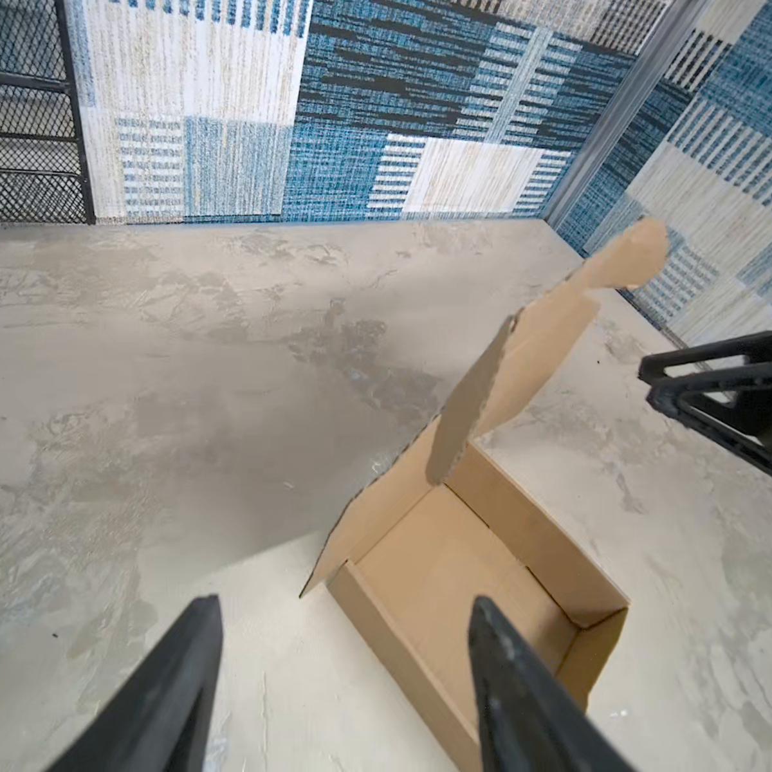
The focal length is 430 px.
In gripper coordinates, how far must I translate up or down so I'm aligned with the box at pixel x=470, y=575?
Down: 19.9 cm.

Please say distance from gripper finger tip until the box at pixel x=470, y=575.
28.3 cm.

